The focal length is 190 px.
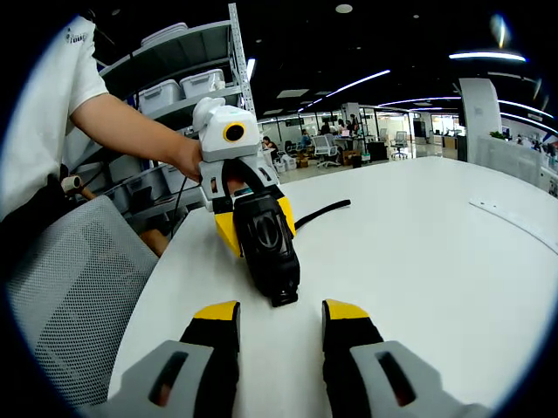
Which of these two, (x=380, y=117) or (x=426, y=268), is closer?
(x=426, y=268)

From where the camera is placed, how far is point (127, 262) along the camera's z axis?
0.686 ft

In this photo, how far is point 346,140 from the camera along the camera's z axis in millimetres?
4527

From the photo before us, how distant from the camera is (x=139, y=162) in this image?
1.938m

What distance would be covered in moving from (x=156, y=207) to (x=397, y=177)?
3.916 feet

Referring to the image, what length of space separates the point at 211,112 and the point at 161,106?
1.092 metres

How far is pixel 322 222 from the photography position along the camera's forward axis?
0.934ft

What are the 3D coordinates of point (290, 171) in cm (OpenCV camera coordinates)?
(28.9, -96.6, 467.9)

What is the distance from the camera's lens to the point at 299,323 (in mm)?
126

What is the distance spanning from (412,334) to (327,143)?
4680 millimetres

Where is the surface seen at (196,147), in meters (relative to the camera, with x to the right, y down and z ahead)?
(-0.127, -0.096, 0.256)

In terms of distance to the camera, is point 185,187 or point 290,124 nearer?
point 185,187

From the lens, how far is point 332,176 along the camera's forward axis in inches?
22.17

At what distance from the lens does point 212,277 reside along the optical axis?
205 millimetres

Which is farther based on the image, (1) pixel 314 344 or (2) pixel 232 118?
(2) pixel 232 118

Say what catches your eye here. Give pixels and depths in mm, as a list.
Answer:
- case (269, 244): 149 mm

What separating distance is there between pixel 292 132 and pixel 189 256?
591.2 cm

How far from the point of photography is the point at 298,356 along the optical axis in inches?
3.84
